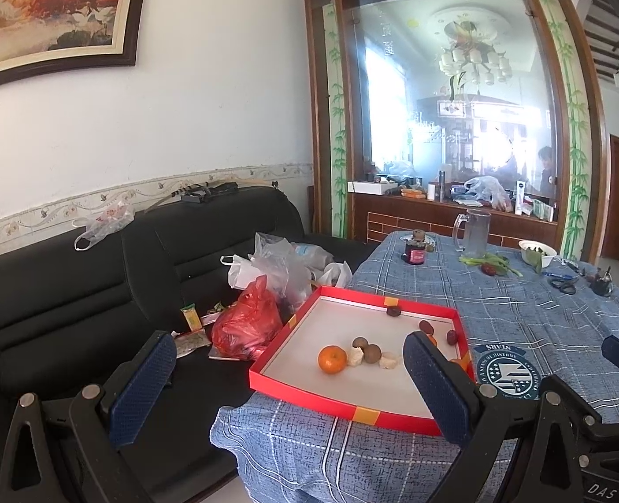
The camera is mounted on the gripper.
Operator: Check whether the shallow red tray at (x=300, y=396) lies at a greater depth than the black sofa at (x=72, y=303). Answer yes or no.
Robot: no
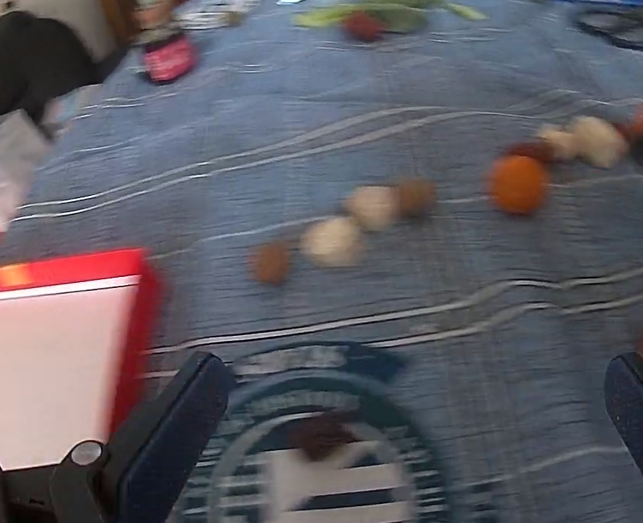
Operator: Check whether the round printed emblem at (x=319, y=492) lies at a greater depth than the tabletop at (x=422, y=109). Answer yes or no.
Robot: no
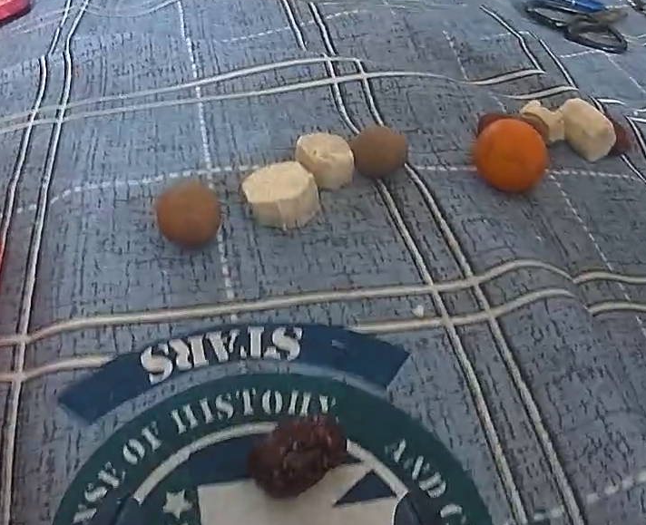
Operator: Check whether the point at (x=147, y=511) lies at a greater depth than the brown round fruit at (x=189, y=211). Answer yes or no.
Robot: no
